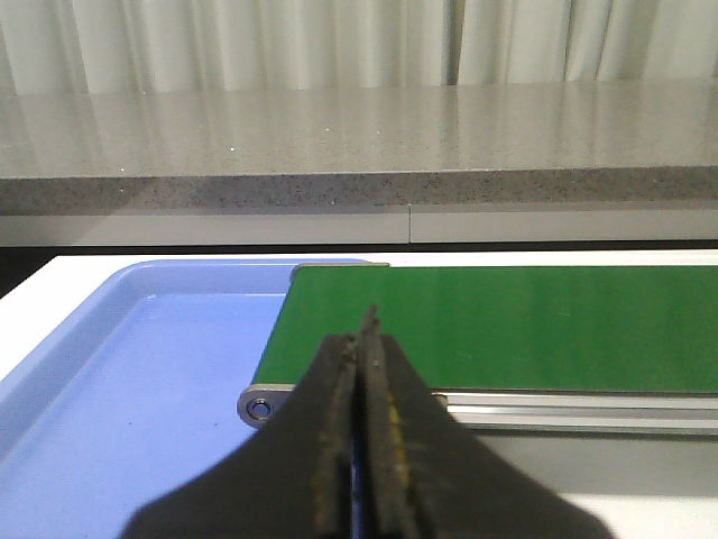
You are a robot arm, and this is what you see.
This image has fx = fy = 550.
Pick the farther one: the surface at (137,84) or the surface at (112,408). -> The surface at (137,84).
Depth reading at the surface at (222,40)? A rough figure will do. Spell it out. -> One thousand one hundred ten millimetres.
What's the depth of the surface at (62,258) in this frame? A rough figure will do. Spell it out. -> Six hundred thirty-three millimetres.
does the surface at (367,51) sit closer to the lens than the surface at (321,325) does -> No.
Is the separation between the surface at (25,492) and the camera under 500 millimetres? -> Yes.
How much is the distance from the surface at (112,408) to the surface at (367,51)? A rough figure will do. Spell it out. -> Eight hundred eighty-nine millimetres.
